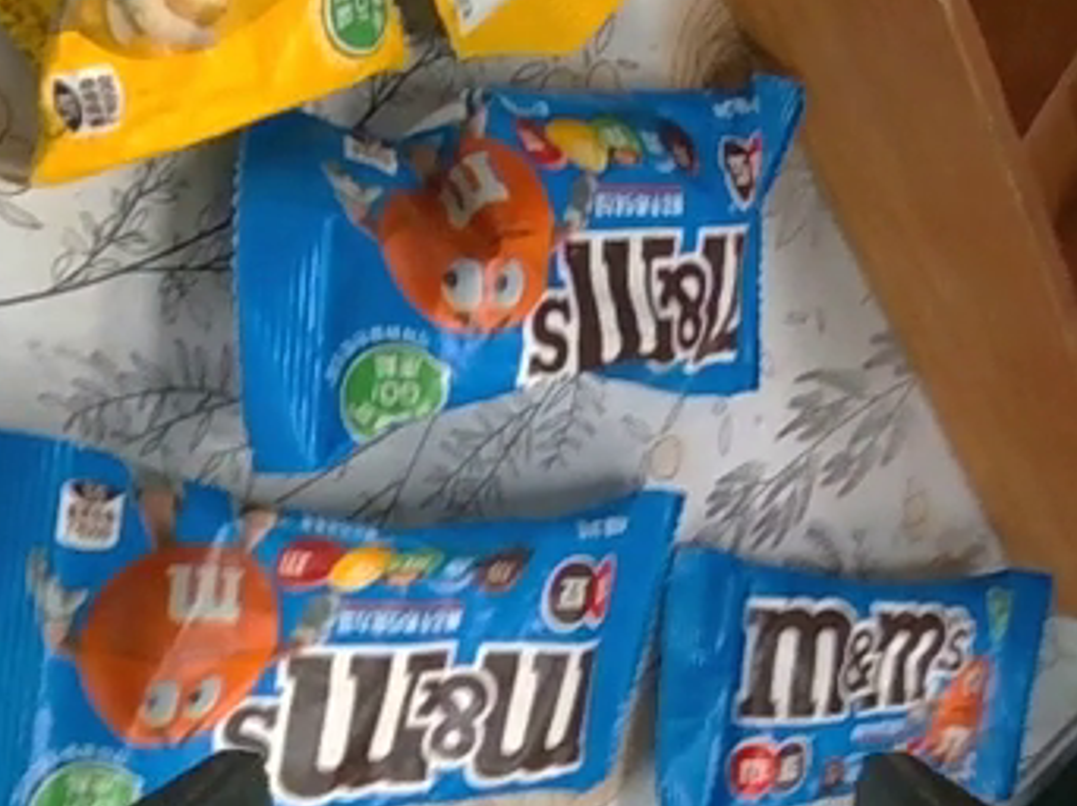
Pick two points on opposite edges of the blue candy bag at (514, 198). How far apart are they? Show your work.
Actual span ≈ 4.3 cm
Edges: (503, 94), (535, 378)
Apparent span = sqrt((535 - 503)^2 + (378 - 94)^2) = 286 px
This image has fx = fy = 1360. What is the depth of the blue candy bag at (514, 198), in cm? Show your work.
Depth = focal length * actual span / apparent span = 1360 * 4.3 / 286 = 20.4 cm
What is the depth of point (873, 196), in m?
0.290
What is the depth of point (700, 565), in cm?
29.1
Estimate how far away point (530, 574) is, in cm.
24.4
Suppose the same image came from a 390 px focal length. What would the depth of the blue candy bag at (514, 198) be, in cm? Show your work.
Depth = focal length * actual span / apparent span = 390 * 4.3 / 286 = 5.9 cm
